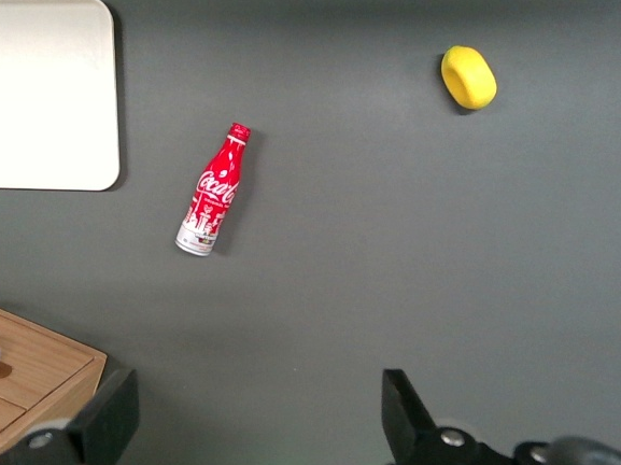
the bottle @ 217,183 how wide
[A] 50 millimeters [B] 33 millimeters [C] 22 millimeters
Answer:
[A]
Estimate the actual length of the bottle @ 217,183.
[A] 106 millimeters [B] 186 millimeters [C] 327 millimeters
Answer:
[B]
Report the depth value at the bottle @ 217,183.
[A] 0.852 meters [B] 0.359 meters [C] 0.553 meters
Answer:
[C]
